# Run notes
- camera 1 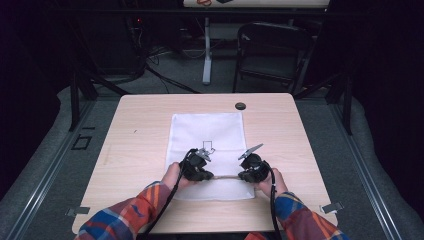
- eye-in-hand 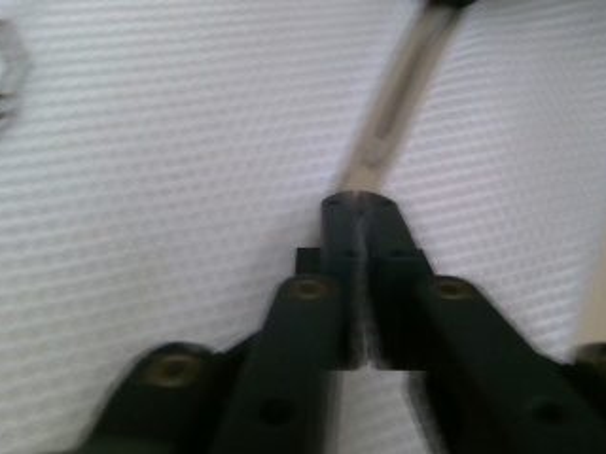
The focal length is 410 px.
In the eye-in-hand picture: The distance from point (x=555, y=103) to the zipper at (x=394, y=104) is 63 millimetres.
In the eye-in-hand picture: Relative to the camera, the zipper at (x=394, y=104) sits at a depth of 139 millimetres.
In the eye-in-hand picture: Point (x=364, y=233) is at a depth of 95 millimetres.
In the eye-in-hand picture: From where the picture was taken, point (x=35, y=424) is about 105 millimetres away.
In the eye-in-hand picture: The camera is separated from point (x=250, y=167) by 128 millimetres.
